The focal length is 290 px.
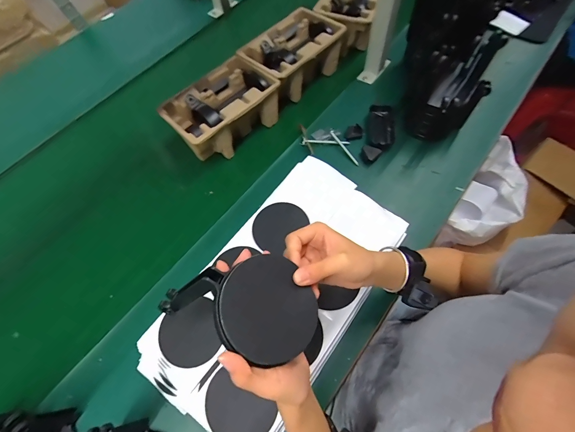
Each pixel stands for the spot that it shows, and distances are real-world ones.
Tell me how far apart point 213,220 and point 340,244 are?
45.7 cm

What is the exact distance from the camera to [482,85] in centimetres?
52.7

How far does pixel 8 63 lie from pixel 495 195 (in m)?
2.29

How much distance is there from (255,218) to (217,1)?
764mm

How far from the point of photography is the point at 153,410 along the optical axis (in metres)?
0.43

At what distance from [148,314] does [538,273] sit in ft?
1.82

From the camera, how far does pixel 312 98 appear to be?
75.6 centimetres

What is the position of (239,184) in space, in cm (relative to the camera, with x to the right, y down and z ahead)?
(-11.8, -7.6, 69.8)

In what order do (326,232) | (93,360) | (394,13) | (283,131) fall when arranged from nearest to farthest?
1. (326,232)
2. (93,360)
3. (394,13)
4. (283,131)

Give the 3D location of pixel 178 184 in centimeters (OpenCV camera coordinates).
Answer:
(-25.9, -7.5, 68.0)

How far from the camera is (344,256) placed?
12.01 inches

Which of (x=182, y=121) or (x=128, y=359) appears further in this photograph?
(x=182, y=121)

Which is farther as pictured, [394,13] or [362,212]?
[394,13]

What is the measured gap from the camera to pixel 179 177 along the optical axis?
68.1 cm

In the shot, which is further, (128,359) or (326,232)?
(128,359)

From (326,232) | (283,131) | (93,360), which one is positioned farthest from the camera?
(283,131)

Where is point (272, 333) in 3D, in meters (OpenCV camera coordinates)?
(-0.014, 0.106, 0.262)

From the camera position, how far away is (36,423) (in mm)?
407

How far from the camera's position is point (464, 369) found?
0.26m

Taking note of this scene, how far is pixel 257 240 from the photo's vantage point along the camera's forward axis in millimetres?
467

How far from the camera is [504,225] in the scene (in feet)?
2.48

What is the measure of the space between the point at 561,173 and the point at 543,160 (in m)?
0.14

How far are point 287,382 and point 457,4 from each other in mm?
696
